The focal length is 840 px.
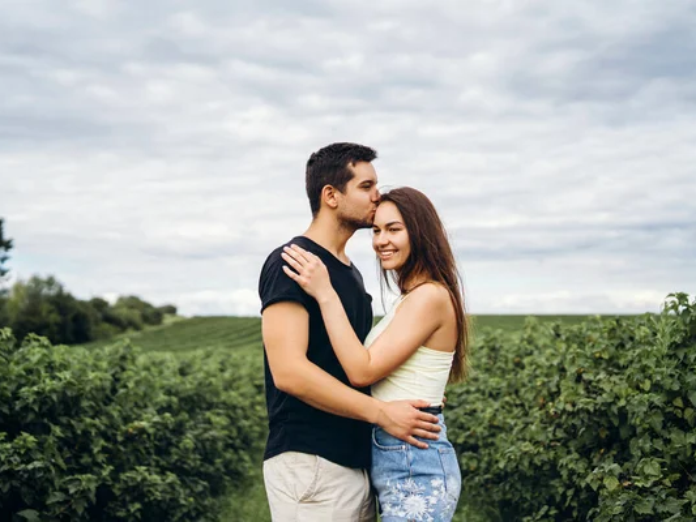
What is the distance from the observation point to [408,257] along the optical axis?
391 cm

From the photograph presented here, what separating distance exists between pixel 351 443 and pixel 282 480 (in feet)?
1.14

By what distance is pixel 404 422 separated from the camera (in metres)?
3.56

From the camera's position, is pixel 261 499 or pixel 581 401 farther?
pixel 261 499

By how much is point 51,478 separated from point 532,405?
445cm

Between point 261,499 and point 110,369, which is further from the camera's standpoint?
point 261,499

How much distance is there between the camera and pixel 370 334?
3913 millimetres

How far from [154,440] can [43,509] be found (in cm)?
212

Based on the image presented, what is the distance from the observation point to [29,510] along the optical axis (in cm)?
630

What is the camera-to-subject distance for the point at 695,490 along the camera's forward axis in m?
4.98

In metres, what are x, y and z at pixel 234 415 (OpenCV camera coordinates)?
(-1.77, 2.41, 13.05)

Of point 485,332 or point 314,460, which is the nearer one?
point 314,460

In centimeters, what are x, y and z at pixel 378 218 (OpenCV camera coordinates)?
(14, -20, 392)

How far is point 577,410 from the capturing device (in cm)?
660

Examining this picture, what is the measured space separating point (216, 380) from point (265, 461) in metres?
8.73

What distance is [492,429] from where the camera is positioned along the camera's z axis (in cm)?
928

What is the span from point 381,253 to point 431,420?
812mm

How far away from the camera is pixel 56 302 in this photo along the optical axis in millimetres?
45124

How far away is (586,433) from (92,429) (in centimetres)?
409

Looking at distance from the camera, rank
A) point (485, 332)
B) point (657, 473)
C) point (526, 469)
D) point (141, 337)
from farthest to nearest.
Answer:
point (141, 337) > point (485, 332) > point (526, 469) > point (657, 473)

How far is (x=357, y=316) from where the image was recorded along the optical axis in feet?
13.2

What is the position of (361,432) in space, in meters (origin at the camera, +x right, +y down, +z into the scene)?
(0.06, 0.78, 3.77)

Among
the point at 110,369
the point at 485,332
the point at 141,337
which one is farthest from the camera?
the point at 141,337
